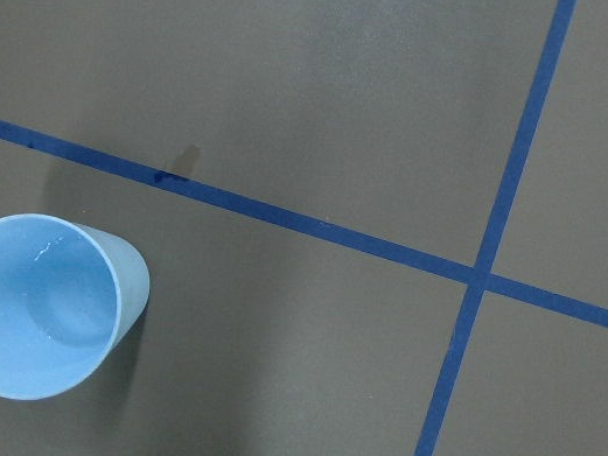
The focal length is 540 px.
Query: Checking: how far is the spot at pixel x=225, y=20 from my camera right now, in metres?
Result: 0.301 m
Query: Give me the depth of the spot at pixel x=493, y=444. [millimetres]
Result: 311 mm
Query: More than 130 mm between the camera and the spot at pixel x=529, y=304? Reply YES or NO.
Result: YES
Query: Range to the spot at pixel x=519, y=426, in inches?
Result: 12.2 in
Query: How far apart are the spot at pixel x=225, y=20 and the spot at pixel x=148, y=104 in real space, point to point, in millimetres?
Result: 64 mm
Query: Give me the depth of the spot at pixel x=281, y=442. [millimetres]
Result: 310 mm
